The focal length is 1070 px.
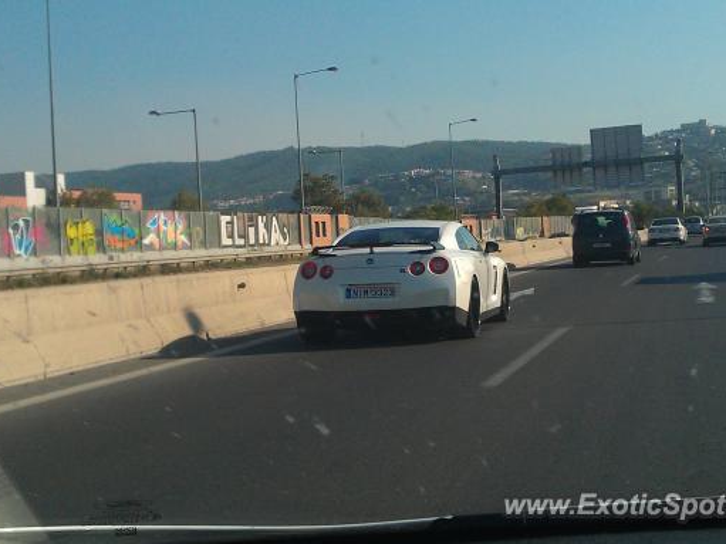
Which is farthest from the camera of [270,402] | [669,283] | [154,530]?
[669,283]

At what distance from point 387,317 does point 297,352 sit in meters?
1.15

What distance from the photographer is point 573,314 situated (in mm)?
16187

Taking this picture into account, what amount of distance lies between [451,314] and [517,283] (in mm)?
14541

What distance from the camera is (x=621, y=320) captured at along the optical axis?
14949 mm

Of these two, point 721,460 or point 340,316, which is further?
point 340,316

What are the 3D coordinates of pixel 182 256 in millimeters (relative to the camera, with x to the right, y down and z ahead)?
(-8275, -717, 49107)

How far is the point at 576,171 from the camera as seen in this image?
70.2 meters

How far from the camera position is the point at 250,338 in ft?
46.3

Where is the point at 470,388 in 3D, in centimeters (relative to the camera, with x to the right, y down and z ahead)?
(94, 101, 925)

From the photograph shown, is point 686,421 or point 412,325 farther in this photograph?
point 412,325

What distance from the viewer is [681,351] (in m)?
11.2

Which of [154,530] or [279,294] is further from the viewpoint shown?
[279,294]

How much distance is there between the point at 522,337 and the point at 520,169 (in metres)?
63.2

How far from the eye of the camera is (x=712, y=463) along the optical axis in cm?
614

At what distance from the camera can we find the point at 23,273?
121ft

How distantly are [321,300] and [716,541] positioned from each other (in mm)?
8438

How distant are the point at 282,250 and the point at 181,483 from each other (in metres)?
50.3

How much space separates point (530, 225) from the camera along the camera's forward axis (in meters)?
71.7

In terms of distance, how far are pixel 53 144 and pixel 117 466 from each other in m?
34.7

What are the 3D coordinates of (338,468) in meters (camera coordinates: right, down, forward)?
(-0.14, 1.18, 6.41)

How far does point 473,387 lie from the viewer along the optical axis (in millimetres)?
9329

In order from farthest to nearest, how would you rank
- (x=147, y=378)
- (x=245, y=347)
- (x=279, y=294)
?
(x=279, y=294), (x=245, y=347), (x=147, y=378)
